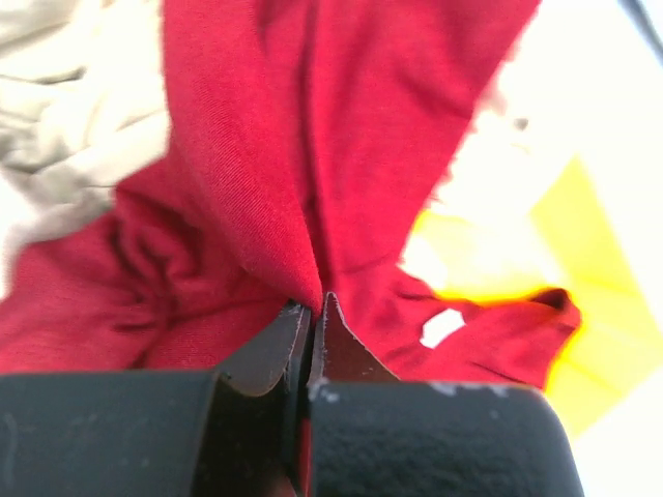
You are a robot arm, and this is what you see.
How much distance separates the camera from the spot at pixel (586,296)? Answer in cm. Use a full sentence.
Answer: The z-distance from the camera to the spot at pixel (586,296) is 27.4 cm.
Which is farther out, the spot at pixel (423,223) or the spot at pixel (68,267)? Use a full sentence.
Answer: Comparing how far the spot at pixel (423,223) and the spot at pixel (68,267) are from the camera, the farther is the spot at pixel (423,223).
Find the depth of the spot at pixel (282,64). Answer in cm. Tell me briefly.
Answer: The depth of the spot at pixel (282,64) is 17.2 cm.
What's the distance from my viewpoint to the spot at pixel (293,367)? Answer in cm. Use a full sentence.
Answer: The spot at pixel (293,367) is at a depth of 8.0 cm.
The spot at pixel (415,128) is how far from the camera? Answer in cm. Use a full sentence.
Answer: In camera coordinates, the spot at pixel (415,128) has a depth of 19.6 cm.
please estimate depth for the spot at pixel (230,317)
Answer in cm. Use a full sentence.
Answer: From the lens, the spot at pixel (230,317) is about 17.2 cm away.
